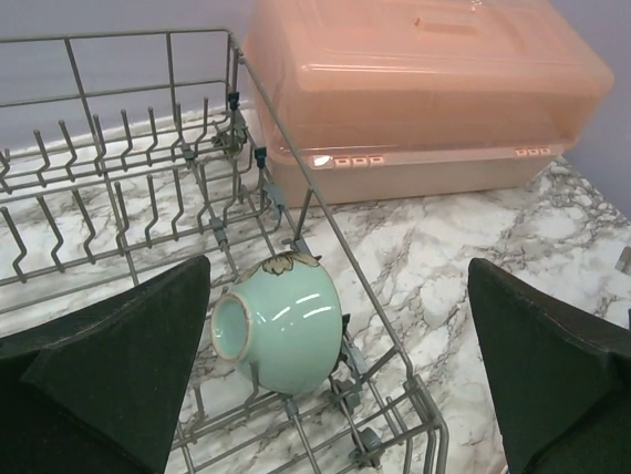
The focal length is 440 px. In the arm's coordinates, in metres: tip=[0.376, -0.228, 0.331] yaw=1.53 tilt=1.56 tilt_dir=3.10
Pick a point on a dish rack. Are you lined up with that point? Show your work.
Dish rack: at (104, 207)
Going straight down, the gripper lands at: (264, 452)
Offset right in the picture ≈ -0.211 m
Offset up in the picture ≈ 0.231 m
Picture right, in the arm's axes = (cos(yaw), sin(yaw)) = (cos(1.53), sin(1.53)) = (0.041, 0.999)
Picture up, in the arm's axes = (-sin(yaw), cos(yaw)) = (-0.999, 0.041)
Move = offset right × picture right + offset up × picture up = -0.211 × (0.041, 0.999) + 0.231 × (-0.999, 0.041) = (-0.239, -0.201) m
Target = tip + move = (0.376, -0.228) + (-0.239, -0.201) = (0.137, -0.429) m
Length of the move = √((-0.239)² + (-0.201)²) = 0.312 m
Lined up (within 0.02 m)? 0.312 ≥ 0.02, so no
